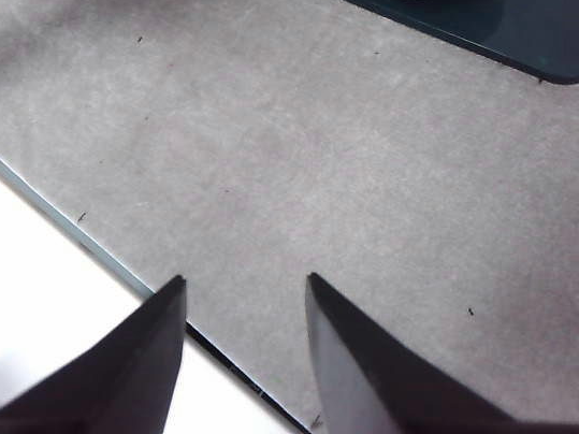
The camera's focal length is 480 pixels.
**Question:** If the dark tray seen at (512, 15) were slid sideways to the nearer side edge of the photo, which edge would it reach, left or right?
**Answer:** Right

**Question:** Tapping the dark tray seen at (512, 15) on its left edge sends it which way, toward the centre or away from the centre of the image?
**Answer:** Away from the centre

